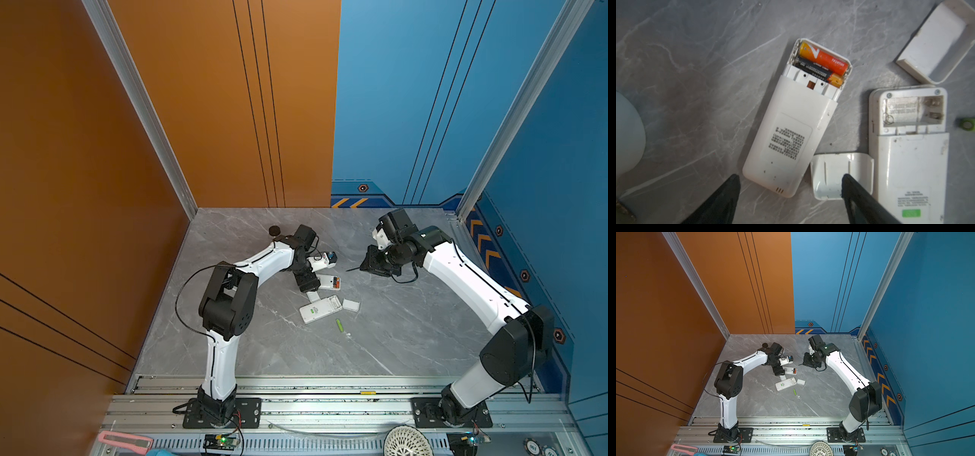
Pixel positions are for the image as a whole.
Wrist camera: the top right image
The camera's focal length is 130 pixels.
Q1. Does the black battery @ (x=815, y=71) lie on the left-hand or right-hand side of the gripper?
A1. Right

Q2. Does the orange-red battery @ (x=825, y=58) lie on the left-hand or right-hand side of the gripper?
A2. Right

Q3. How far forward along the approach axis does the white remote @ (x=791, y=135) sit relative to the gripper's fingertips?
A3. Around 2.5 cm

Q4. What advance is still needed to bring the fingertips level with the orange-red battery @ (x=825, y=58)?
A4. Around 4.8 cm

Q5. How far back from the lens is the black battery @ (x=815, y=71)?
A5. Around 10.4 cm

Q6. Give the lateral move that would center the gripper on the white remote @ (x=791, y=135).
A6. Right 0.1 cm

